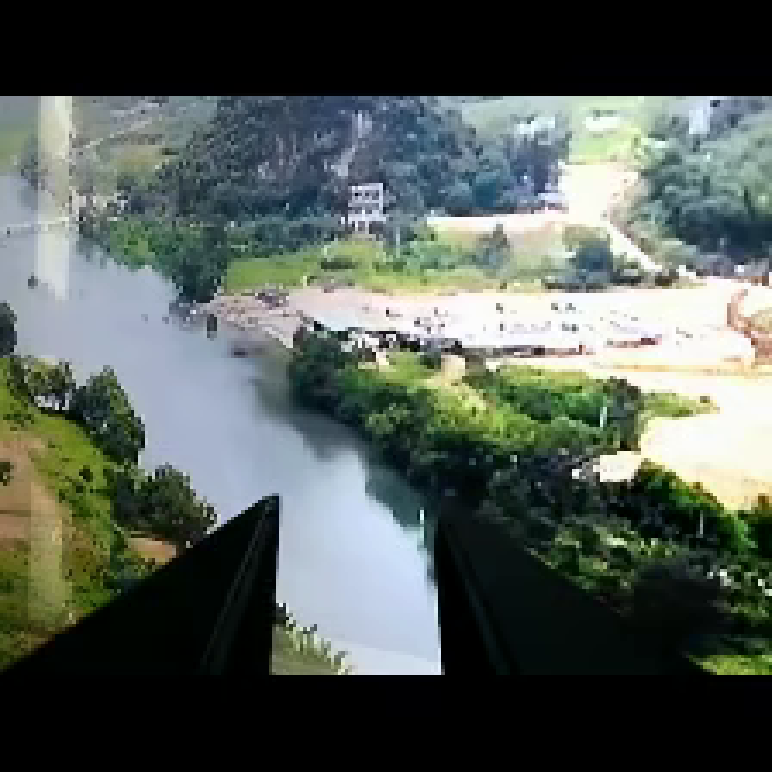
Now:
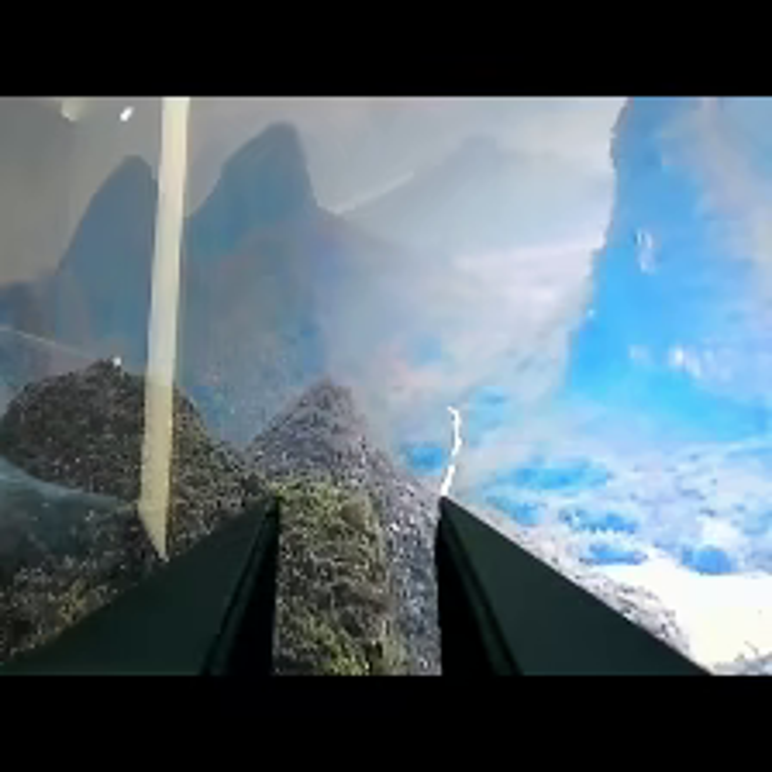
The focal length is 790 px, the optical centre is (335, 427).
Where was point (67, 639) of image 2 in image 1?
on the gripper
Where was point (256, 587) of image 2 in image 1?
on the gripper
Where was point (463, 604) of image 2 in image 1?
on the gripper
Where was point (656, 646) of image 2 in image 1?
on the gripper
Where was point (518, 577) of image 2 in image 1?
on the gripper
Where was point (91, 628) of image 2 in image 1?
on the gripper
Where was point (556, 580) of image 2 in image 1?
on the gripper
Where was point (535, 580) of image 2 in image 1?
on the gripper
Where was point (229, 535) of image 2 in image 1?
on the gripper
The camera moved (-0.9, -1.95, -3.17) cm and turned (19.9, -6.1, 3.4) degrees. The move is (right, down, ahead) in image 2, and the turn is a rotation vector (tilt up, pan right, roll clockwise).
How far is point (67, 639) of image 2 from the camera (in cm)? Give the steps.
Match in image 1: it moves with the camera, so can't triangulate
Depth: about 10.5 cm
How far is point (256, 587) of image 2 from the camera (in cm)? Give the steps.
Match in image 1: it moves with the camera, so can't triangulate
Depth: about 14.1 cm
